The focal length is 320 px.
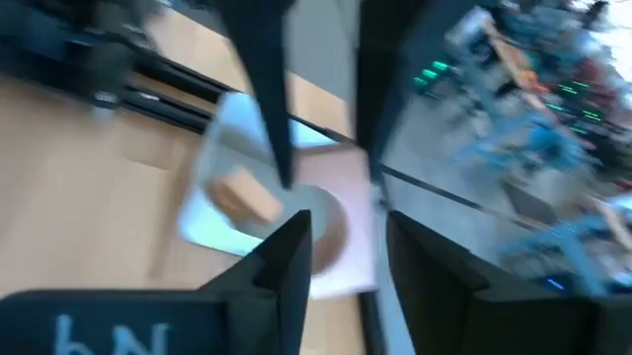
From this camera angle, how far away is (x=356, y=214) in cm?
13.3

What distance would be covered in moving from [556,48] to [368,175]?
3.87 m

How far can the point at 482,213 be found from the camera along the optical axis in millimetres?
2901

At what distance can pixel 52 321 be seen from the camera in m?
0.04

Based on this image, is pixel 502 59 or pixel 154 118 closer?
pixel 154 118

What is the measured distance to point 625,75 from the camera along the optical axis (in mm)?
2913

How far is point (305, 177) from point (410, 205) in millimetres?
2230

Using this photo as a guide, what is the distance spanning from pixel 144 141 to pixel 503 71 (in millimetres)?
3451

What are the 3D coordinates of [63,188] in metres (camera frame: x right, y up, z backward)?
(-0.204, -0.011, -0.256)

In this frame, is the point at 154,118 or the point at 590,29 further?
the point at 590,29

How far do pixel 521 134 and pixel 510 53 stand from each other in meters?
0.89

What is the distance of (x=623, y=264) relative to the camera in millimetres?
2239

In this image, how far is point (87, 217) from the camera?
0.26 metres

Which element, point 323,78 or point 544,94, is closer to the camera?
point 323,78

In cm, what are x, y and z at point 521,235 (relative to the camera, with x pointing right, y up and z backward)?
(209.4, -60.6, -318.8)

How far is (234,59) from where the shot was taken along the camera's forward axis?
462 millimetres

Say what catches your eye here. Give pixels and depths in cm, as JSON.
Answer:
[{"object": "wood block", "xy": [247, 197], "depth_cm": 30.5}]

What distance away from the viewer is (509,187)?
3599mm
